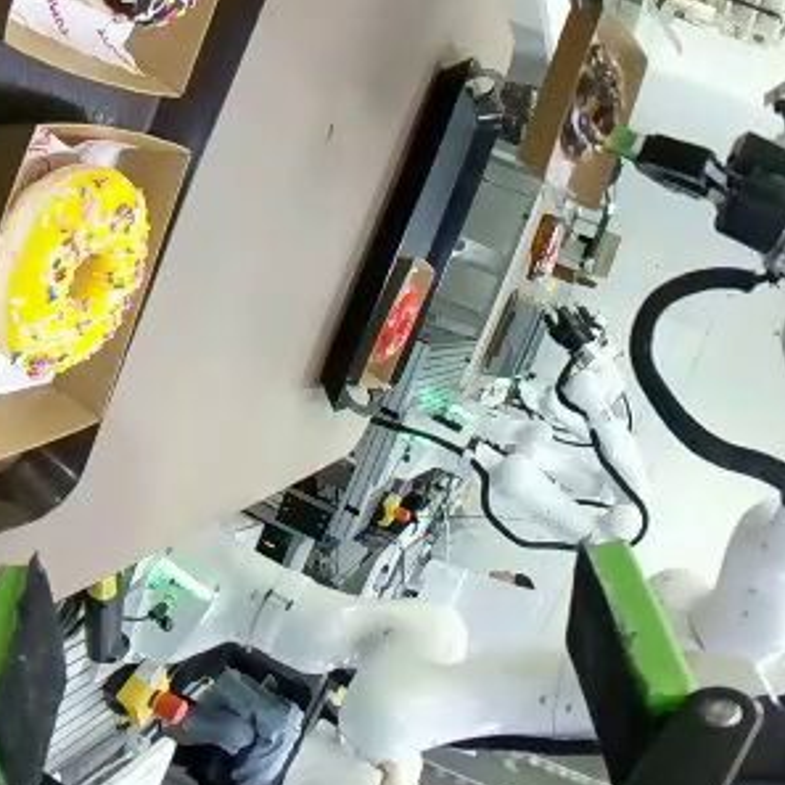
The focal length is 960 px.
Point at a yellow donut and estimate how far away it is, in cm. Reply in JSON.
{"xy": [67, 270], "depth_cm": 38.9}
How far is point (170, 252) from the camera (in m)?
0.55
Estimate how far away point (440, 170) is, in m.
1.06
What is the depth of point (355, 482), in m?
2.65
